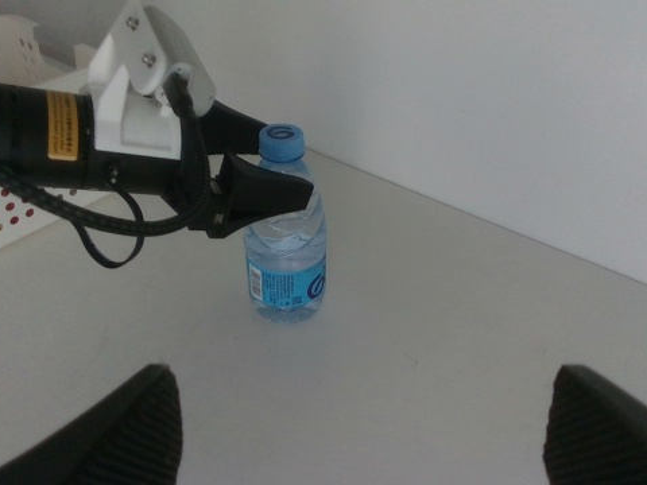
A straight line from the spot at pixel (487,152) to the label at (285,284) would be 0.249 m long.
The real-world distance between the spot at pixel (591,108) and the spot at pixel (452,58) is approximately 0.129 m.
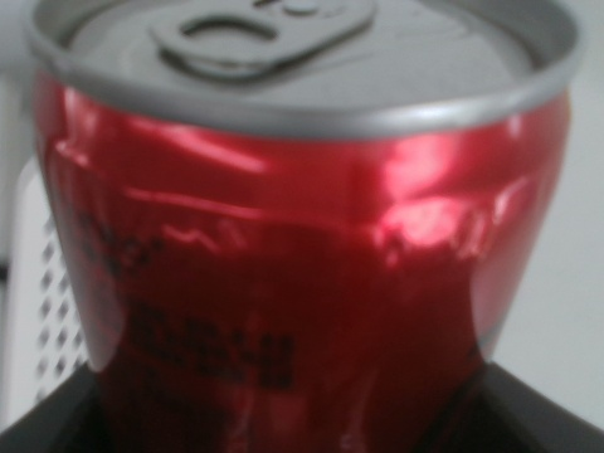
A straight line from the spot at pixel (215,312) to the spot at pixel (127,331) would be 0.028 m long.
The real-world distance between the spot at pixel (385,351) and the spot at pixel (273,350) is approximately 0.049 m.
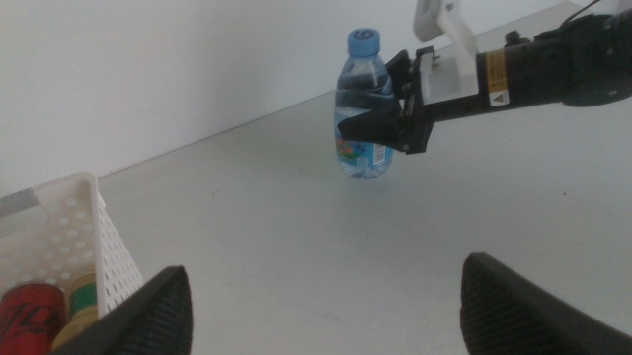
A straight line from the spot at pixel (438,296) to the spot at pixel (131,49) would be 0.439 m long.
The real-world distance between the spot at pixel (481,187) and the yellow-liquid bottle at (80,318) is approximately 0.425 m.
